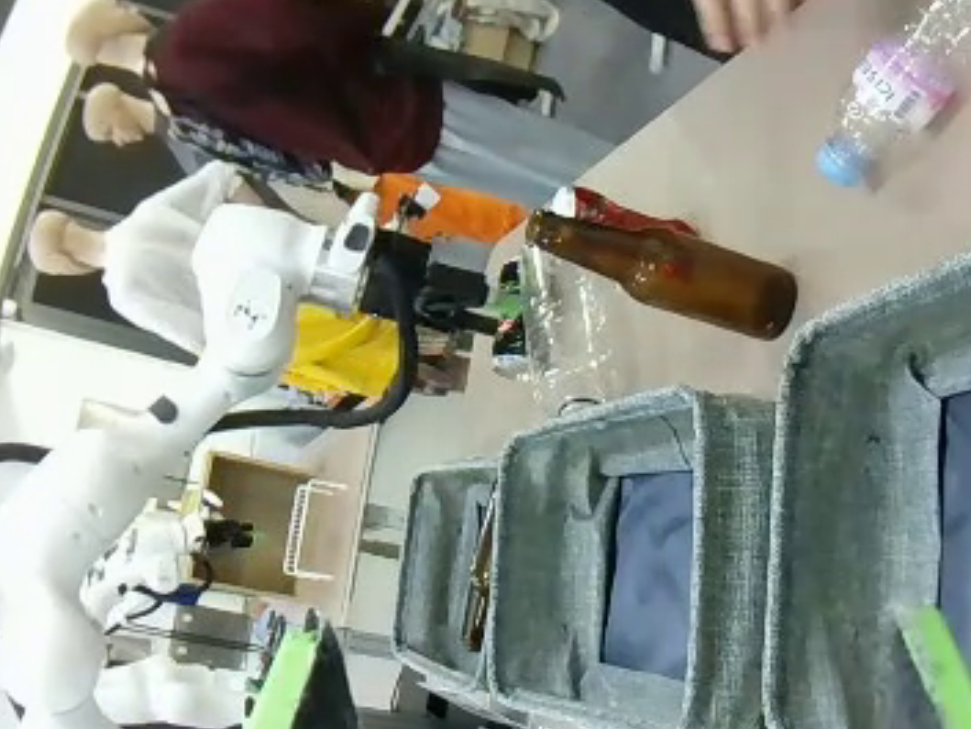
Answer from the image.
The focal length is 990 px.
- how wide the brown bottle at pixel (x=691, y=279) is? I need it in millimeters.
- 53 millimeters
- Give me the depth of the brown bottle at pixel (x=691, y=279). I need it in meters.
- 0.665 meters
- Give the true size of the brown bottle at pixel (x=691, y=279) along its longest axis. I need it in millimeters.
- 194 millimeters
